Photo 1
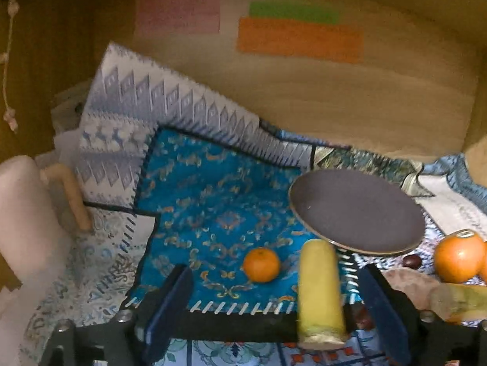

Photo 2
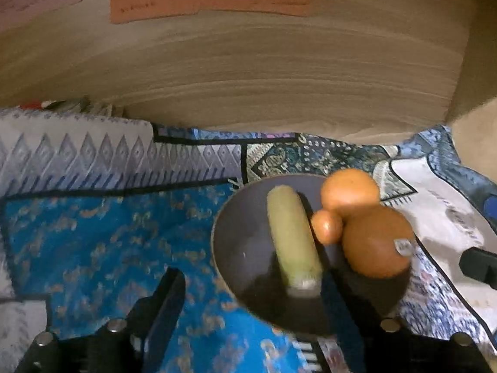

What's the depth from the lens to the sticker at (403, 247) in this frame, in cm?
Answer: 19.1 centimetres.
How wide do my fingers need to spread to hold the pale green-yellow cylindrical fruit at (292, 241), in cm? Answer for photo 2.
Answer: 3.4 centimetres.
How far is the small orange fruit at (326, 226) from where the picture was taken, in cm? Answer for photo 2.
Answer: 24.0 centimetres.
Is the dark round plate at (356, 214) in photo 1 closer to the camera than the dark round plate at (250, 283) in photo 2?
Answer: No.
